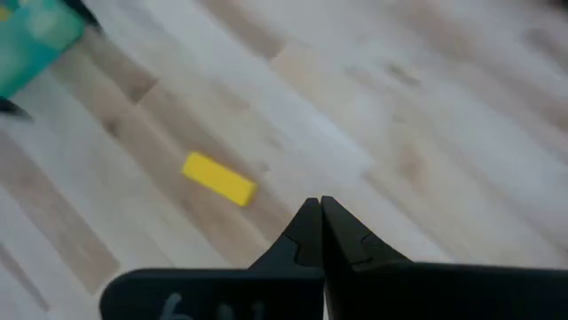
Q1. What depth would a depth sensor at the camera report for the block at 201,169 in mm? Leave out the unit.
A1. 293

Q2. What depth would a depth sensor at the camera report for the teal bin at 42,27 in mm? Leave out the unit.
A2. 311

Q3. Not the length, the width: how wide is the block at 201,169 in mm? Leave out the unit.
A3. 25

